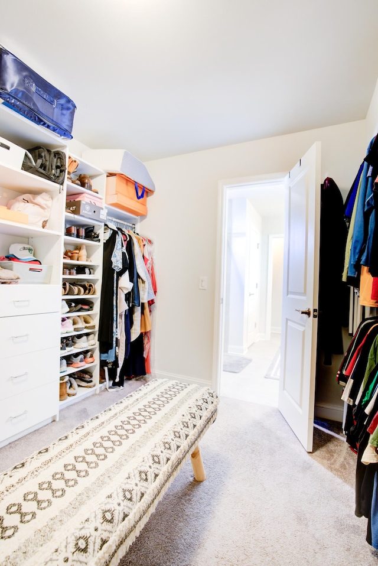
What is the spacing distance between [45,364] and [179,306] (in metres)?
1.34

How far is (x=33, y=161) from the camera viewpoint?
185cm

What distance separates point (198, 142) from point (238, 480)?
8.83 feet

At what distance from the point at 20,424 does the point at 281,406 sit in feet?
6.44

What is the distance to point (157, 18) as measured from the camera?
1368 millimetres

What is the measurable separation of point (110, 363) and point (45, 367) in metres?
0.74

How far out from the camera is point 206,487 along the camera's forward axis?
1394mm

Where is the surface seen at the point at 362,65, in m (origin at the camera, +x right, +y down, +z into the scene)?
(1.07, -1.34, 1.61)

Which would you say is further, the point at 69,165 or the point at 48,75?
the point at 69,165

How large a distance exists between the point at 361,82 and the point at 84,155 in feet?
7.57

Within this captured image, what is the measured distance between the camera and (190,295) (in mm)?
2717

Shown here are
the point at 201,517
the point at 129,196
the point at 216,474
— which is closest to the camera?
the point at 201,517

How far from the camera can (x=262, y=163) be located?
2438 mm

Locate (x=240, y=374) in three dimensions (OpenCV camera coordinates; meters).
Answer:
(0.63, 1.13, 3.23)

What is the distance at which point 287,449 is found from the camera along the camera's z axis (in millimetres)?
1751

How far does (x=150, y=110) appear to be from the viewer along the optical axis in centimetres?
209

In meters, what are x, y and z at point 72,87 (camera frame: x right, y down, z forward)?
(-0.84, -1.41, 1.89)

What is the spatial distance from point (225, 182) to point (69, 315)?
188cm

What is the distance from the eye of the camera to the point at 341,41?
1462mm

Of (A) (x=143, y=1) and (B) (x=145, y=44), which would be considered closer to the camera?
(A) (x=143, y=1)

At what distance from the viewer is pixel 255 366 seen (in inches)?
140

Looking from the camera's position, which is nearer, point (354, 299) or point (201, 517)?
point (201, 517)

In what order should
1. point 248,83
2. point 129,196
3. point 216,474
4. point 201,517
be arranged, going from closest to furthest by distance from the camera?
point 201,517 → point 216,474 → point 248,83 → point 129,196
